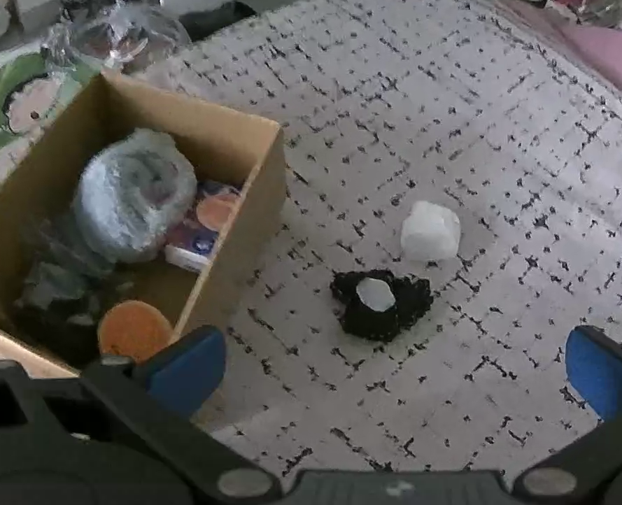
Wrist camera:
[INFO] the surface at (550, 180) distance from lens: 44.6 centimeters
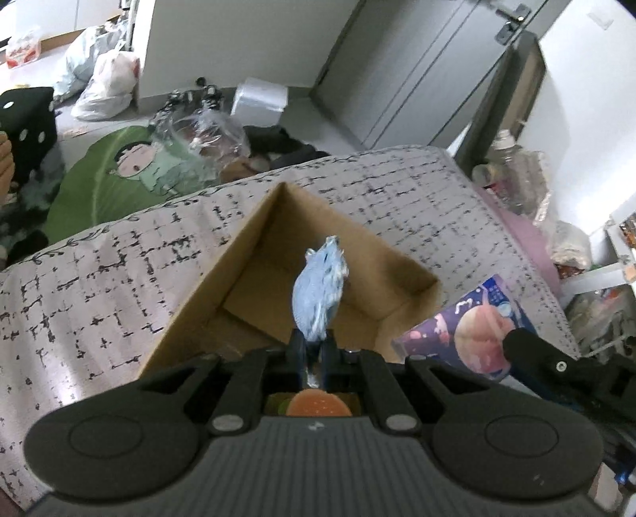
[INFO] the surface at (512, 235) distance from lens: 51.6 centimeters
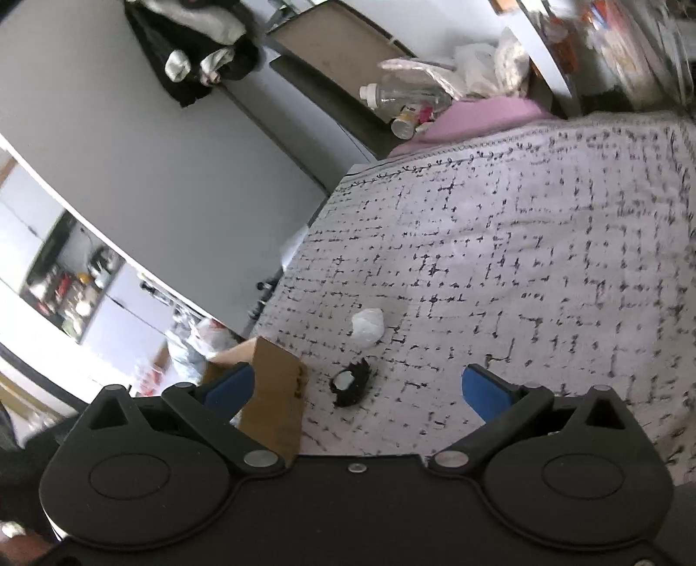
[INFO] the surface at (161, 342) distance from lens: 224.9 centimeters
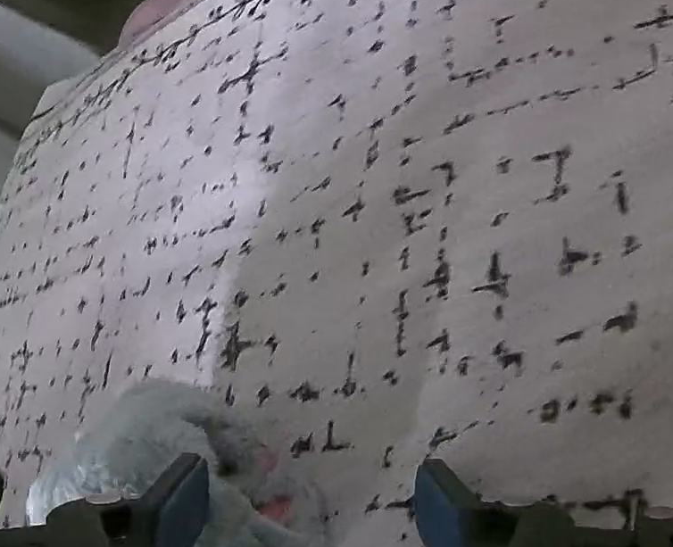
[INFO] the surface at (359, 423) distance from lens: 19.8 centimeters
